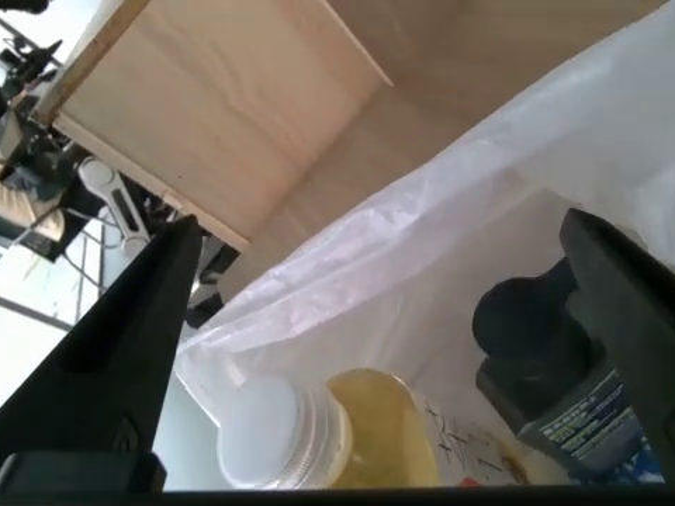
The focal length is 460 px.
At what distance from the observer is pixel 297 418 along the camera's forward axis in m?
0.138

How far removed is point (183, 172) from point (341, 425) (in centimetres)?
44.7

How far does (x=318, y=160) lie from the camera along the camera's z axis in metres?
0.571

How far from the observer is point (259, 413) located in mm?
144

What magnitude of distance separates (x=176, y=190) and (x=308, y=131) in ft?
0.558

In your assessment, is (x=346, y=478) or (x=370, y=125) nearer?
(x=346, y=478)

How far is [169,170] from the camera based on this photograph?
52.5 centimetres

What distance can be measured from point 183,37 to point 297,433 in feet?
1.467

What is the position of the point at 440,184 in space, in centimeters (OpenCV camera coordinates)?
(4.0, -2.6, 17.6)

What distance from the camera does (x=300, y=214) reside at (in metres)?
0.552

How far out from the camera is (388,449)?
15.7 cm

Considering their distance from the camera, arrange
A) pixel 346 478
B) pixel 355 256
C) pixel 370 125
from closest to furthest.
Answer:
pixel 346 478, pixel 355 256, pixel 370 125

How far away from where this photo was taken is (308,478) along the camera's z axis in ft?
0.452

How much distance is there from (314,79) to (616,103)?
1.355ft

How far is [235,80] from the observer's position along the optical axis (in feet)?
1.627

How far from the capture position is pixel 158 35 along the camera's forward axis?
455mm

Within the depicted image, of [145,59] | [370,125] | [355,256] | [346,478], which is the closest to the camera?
[346,478]

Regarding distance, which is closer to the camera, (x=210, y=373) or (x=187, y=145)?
(x=210, y=373)

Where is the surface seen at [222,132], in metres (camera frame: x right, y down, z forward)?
(-0.129, -0.136, 0.521)

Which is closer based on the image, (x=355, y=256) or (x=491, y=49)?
(x=355, y=256)

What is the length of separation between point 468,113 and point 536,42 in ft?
0.306

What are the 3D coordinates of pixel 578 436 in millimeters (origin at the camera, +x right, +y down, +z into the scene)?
(92, 70, 174)

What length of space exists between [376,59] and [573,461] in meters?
0.438
